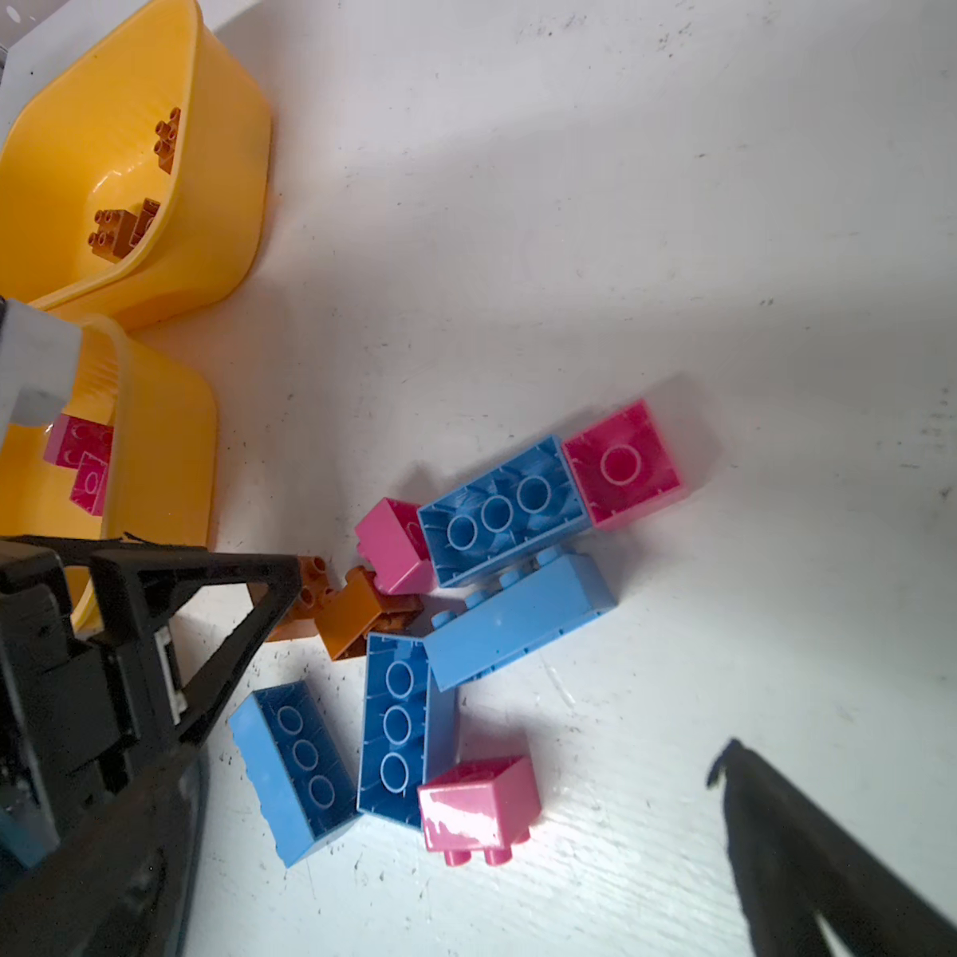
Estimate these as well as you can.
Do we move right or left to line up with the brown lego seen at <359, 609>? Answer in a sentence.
Relative to the end effector, the brown lego seen at <359, 609> falls on the left.
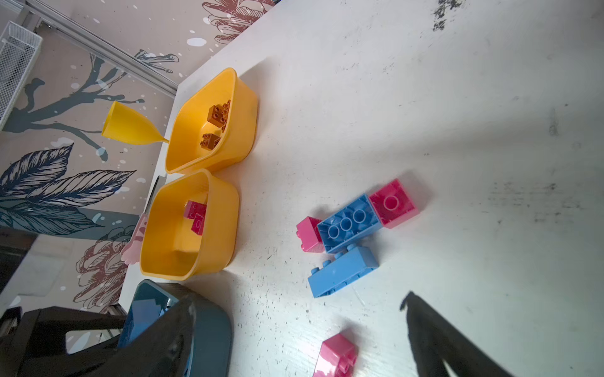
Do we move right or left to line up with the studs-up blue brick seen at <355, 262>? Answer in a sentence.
Relative to the end effector, the studs-up blue brick seen at <355, 262> falls on the right.
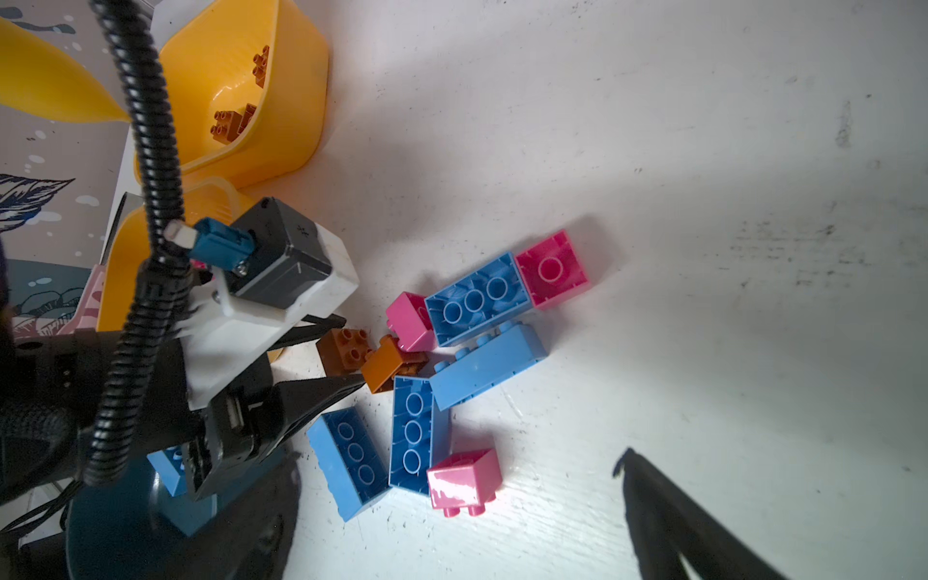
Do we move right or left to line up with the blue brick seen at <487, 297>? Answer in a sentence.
Relative to the end effector, the blue brick seen at <487, 297> falls on the right.
